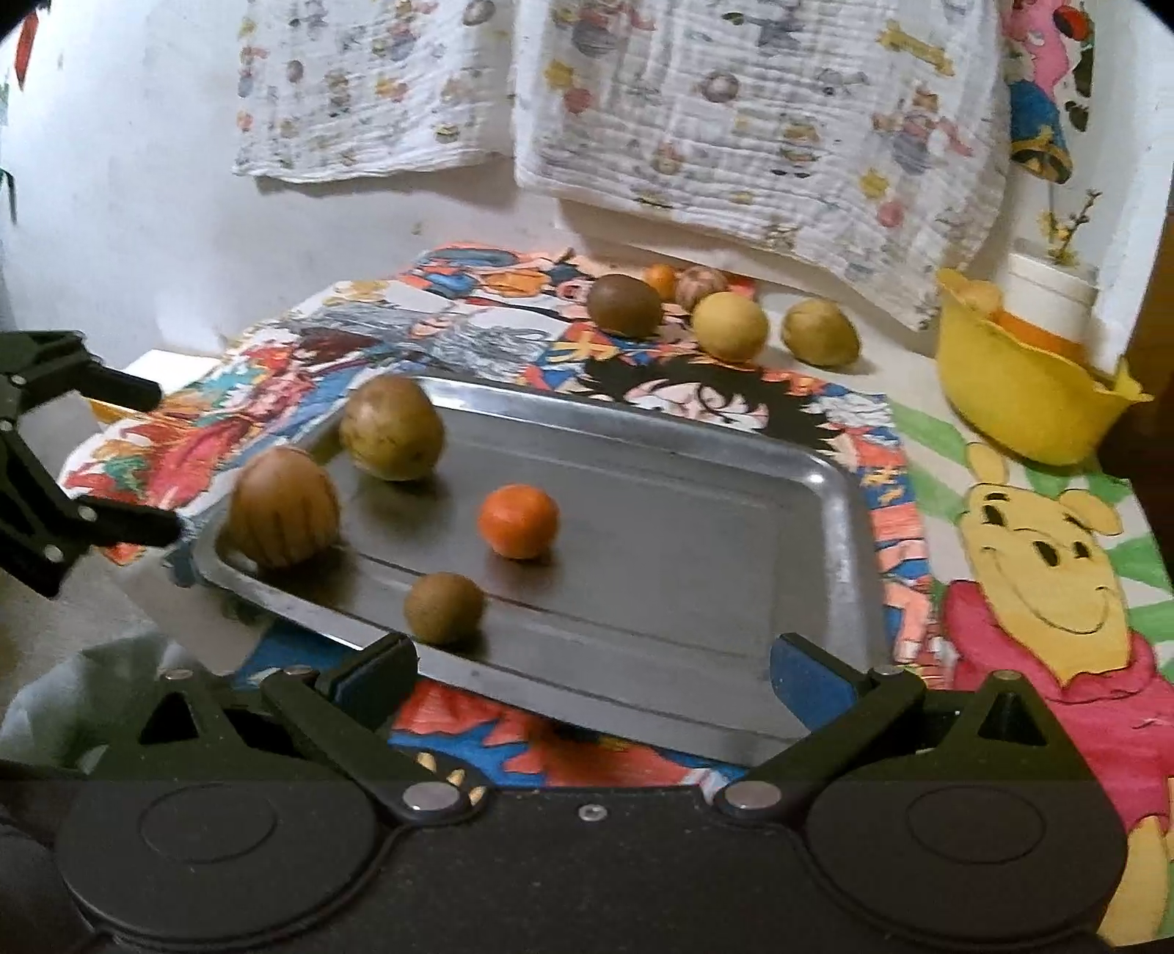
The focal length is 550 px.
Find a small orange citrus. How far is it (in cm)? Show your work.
Location: (519, 518)
Endpoints: (480, 512), (557, 531)
Size in the image = sqrt((557 - 480)^2 + (531 - 512)^2) = 79 px
True size: about 3.4 cm
Depth = focal length * true size / size in the image = 550 * 3.4 / 79 = 23.7 cm
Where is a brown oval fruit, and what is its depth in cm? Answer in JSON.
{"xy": [621, 303], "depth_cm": 40.9}
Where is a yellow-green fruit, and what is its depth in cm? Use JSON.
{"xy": [731, 326], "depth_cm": 38.6}
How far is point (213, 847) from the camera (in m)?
0.039
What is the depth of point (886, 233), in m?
0.402
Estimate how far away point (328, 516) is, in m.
0.217
